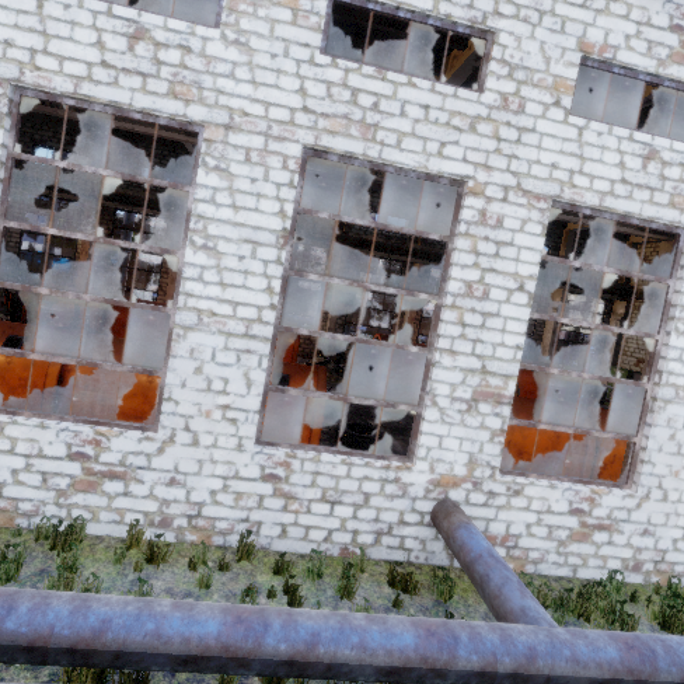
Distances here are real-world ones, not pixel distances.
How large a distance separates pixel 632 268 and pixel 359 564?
1109 inches

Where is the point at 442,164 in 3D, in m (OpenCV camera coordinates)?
(1.71, -3.06, 7.56)

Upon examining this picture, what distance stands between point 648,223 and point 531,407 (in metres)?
5.53

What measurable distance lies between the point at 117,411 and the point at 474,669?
8435 mm

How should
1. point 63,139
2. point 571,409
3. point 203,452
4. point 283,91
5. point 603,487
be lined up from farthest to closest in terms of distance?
point 63,139 → point 571,409 → point 603,487 → point 203,452 → point 283,91

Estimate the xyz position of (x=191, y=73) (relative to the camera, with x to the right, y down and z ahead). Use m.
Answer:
(-2.38, -4.25, 6.71)

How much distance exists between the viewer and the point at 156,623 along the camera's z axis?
447 centimetres

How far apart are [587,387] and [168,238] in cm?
2380

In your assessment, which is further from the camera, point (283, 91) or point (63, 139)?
point (63, 139)

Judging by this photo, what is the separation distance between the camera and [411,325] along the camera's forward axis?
2617 centimetres

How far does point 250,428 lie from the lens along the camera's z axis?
7.70 m

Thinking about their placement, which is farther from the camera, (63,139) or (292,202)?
(63,139)

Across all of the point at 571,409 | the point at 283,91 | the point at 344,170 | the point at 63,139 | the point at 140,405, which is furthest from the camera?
the point at 63,139

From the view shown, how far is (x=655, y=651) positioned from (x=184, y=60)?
1002 centimetres

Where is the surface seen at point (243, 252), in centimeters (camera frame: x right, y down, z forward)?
(-164, -148, 725)

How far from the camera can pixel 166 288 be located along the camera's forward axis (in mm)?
24413

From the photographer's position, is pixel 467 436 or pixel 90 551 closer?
pixel 90 551

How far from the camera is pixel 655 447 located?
9029mm

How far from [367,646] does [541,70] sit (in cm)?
888

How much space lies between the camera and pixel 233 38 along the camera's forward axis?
22.1ft

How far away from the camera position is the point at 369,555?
27.5ft

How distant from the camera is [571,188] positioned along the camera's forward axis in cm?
799

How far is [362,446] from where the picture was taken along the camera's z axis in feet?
40.5
